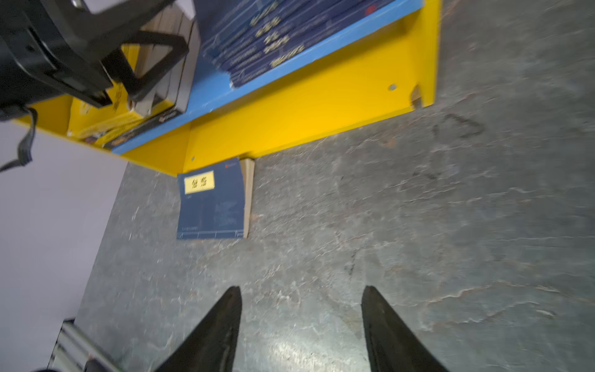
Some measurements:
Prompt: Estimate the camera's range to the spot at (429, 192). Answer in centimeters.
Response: 24.2 cm

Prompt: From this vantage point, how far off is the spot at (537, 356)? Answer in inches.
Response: 6.8 in

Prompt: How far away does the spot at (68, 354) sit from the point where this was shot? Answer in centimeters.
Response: 51.7 cm

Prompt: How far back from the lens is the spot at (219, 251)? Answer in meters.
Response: 0.376 m

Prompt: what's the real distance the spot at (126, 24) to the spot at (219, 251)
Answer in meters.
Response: 0.328 m

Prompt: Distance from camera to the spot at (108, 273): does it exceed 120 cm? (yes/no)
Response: No

